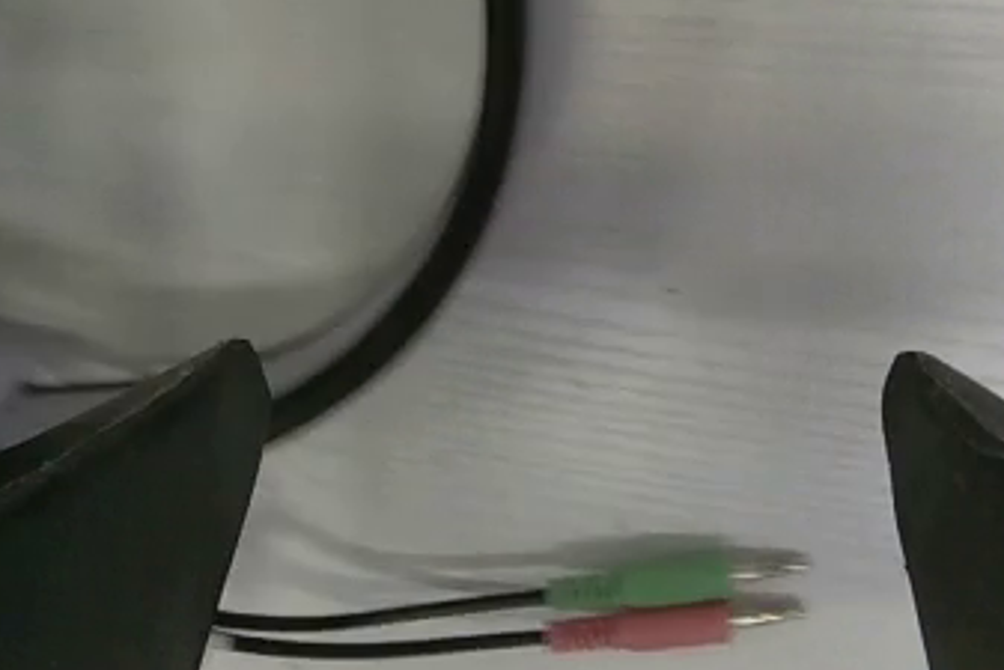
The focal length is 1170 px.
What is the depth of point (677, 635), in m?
0.219
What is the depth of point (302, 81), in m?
0.211
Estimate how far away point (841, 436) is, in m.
0.211
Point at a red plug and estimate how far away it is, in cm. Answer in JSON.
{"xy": [659, 632], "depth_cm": 22.0}
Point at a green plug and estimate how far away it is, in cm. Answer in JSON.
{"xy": [677, 573], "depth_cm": 21.9}
